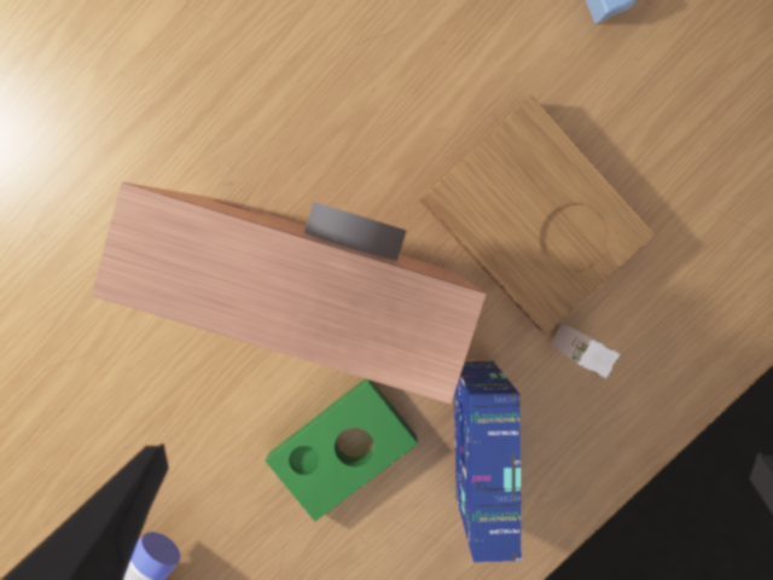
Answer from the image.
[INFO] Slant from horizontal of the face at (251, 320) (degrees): 0°
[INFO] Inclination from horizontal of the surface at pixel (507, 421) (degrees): 0°
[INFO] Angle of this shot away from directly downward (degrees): 5°
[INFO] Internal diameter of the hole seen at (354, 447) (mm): 28 millimeters
